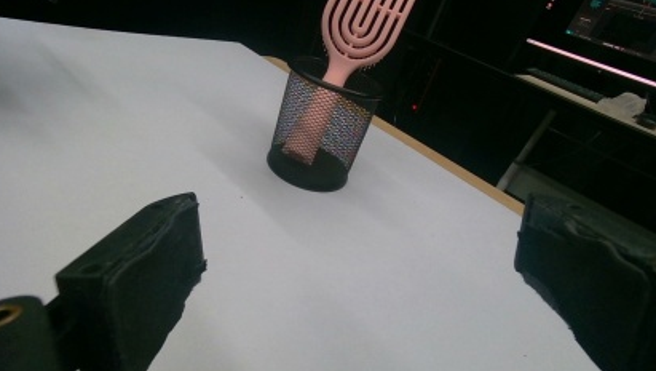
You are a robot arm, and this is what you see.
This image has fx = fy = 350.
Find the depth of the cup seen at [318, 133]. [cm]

29.5 centimeters.

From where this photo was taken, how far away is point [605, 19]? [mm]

1281 millimeters.

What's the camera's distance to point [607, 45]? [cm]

129.5 centimeters.

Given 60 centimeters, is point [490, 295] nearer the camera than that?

Yes.

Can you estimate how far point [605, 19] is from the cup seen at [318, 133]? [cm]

154.9 centimeters.

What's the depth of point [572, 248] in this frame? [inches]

2.6 inches.

